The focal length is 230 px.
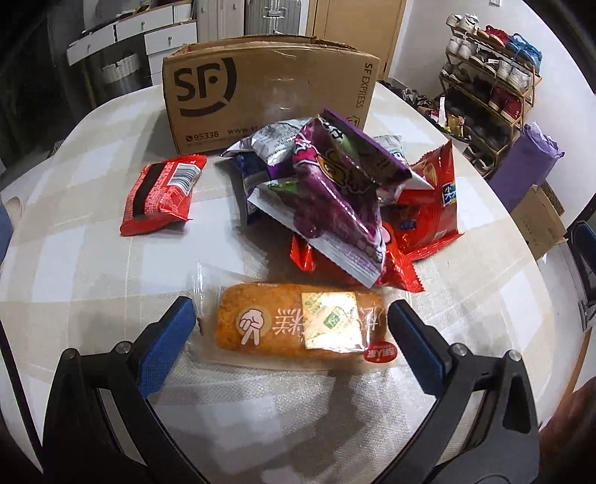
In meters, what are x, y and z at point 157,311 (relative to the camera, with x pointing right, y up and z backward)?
(-0.083, -0.046, -0.118)

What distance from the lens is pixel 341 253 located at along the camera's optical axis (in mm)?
112

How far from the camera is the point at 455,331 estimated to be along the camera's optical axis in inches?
4.95

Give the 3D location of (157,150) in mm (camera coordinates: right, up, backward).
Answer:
(-149, 94, -209)

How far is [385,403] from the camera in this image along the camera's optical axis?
99 mm

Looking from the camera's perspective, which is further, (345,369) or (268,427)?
(345,369)

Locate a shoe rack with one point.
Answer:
(488, 85)

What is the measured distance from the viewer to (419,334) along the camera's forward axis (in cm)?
7.5

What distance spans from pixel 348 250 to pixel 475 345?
0.14 m

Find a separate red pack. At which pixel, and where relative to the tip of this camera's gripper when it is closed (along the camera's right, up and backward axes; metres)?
(164, 191), offset (-0.093, 0.067, -0.016)

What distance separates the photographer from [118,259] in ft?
0.44

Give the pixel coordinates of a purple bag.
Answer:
(522, 171)

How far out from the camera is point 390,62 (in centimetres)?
193.7

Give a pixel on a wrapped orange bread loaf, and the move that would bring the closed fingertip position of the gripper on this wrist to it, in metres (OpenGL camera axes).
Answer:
[298,322], offset (0.003, -0.005, 0.029)

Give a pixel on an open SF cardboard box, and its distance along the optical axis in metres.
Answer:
(268,93), 0.172 metres

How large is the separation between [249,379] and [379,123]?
0.32m

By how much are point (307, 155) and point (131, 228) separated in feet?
0.45

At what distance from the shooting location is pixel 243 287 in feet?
0.36

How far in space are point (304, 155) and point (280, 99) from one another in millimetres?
106

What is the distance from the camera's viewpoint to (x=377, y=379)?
10.8 centimetres

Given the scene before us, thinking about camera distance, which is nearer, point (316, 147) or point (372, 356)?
point (372, 356)
